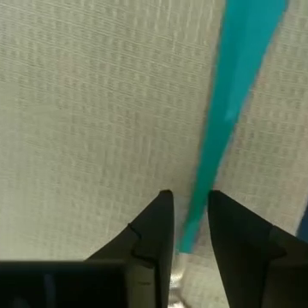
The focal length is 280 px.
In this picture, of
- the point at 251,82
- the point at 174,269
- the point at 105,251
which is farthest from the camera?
the point at 174,269

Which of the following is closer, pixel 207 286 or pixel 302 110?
pixel 302 110

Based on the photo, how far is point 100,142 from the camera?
0.107 m

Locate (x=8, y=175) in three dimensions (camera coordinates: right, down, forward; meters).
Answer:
(-0.060, 0.009, 0.117)

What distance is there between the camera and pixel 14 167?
115mm

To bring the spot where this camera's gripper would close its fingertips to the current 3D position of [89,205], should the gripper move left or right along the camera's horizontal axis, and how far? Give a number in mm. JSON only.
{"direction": "left", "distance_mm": 42}

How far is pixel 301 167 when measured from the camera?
0.102m

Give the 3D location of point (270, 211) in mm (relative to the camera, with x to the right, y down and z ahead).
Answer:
(47, 23, 109)

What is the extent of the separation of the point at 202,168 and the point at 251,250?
0.045 metres

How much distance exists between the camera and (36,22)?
9.8cm

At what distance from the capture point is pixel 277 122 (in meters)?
0.098

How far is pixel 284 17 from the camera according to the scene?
8.8 cm

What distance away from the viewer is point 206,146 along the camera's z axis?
0.103 m

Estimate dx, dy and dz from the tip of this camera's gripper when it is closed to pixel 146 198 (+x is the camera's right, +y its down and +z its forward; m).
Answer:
(-0.018, -0.002, 0.003)

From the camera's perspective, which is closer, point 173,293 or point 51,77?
point 51,77

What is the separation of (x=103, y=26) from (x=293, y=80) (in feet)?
0.222

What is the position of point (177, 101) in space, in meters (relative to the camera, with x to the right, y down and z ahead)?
(0.008, -0.019, 0.099)

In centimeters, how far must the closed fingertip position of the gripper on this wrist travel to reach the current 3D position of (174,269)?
3.2

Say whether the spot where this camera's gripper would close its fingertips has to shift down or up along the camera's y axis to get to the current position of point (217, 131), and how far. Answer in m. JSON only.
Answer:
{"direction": "up", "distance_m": 0.028}

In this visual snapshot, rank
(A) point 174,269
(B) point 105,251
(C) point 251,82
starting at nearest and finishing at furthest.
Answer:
1. (B) point 105,251
2. (C) point 251,82
3. (A) point 174,269

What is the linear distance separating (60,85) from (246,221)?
0.079 meters

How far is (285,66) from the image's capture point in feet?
0.304

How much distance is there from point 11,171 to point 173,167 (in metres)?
0.067

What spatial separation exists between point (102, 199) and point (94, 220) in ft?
0.034

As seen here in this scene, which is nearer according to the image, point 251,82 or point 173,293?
point 251,82

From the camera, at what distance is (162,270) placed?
0.221 feet
